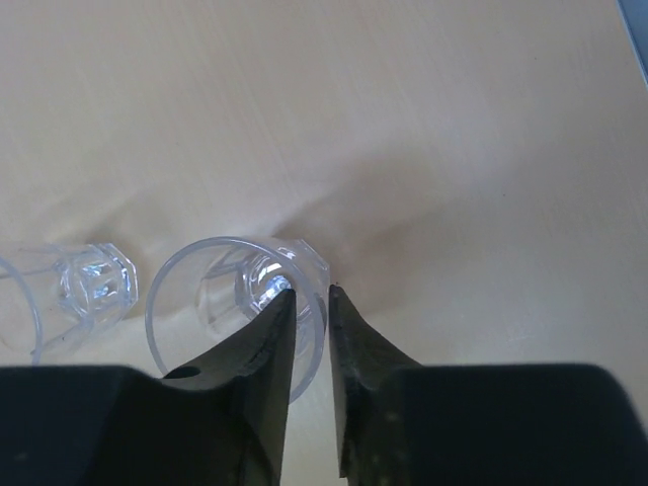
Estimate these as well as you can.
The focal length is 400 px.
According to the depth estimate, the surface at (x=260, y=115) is 19.5 centimeters from the camera.
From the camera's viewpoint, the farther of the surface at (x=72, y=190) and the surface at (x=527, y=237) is the surface at (x=72, y=190).
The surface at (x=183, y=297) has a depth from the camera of 20.9 centimeters.
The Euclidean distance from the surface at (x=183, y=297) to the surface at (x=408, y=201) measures 12.4 centimeters.
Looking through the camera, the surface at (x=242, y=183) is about 20.1 centimeters away.
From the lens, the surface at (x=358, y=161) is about 19.1 centimeters away.
